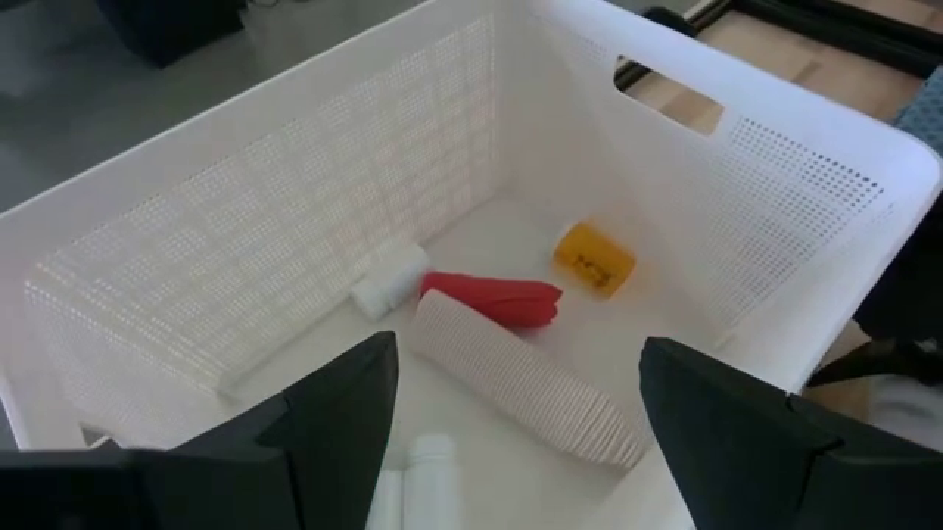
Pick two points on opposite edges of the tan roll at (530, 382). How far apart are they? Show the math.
Actual span ≈ 5.5 cm
Endpoints: (511, 418), (545, 355)
Span in the image = √((545 - 511)² + (418 - 355)²) = 72 px
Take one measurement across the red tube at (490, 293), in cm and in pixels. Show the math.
Actual span ≈ 3.3 cm
Endpoints: (488, 319), (492, 278)
Span in the image = √((492 - 488)² + (319 - 278)²) = 41 px
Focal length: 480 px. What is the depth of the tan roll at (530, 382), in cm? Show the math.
Depth = focal length · actual span / span in the image = 480 · 5.5 / 72 = 36.7 cm
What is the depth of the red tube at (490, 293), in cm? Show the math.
Depth = focal length · actual span / span in the image = 480 · 3.3 / 41 = 38.6 cm
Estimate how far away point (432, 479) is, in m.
0.345
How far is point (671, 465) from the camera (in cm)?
9.2
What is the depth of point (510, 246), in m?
0.449
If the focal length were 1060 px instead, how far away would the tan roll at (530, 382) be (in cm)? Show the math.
Depth = focal length · actual span / span in the image = 1060 · 5.5 / 72 = 81.0 cm
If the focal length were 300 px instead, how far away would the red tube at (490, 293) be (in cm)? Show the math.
Depth = focal length · actual span / span in the image = 300 · 3.3 / 41 = 24.1 cm
